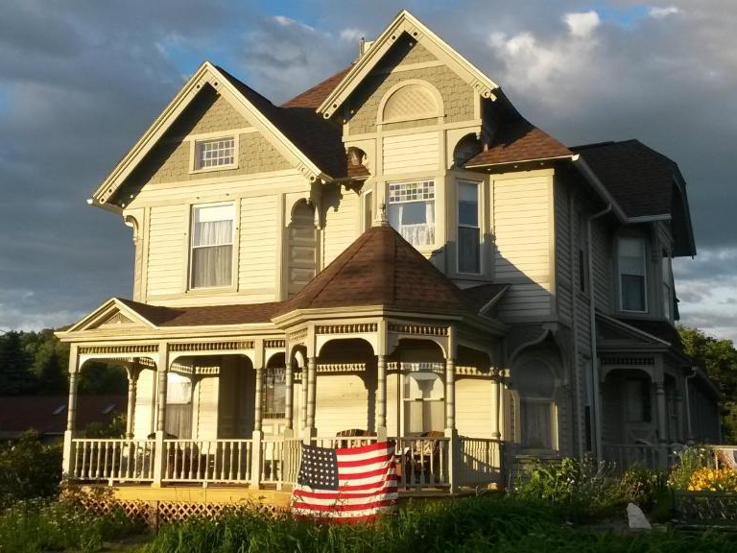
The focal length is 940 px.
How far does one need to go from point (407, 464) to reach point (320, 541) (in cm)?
370

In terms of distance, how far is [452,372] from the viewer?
1608 cm

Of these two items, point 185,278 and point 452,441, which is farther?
point 185,278

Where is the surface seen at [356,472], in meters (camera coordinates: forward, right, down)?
(14.14, -0.18, 2.94)

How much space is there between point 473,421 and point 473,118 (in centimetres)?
614

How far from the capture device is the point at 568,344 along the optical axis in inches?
768

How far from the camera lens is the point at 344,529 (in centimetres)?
1248

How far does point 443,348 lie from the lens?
16170mm

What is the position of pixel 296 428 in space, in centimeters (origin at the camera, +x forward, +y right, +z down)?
(1877, -144, 303)

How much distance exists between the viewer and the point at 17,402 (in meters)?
59.7

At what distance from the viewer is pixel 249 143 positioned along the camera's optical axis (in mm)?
21037

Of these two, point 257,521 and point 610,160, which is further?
point 610,160

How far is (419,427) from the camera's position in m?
18.7

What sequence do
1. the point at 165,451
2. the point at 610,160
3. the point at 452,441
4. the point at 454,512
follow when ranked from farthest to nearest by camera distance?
the point at 610,160, the point at 165,451, the point at 452,441, the point at 454,512

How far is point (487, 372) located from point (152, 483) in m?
6.91

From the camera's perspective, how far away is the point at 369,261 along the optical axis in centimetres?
1675

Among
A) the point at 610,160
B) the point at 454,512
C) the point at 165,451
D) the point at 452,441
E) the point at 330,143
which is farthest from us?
the point at 610,160

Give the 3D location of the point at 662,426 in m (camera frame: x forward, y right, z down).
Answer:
(20.90, 6.50, 3.32)

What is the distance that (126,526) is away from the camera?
16738mm

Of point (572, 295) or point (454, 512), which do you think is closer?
point (454, 512)

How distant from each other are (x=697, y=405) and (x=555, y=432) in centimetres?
1493

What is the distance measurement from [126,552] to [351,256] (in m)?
6.33

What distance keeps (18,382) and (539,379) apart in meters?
55.3
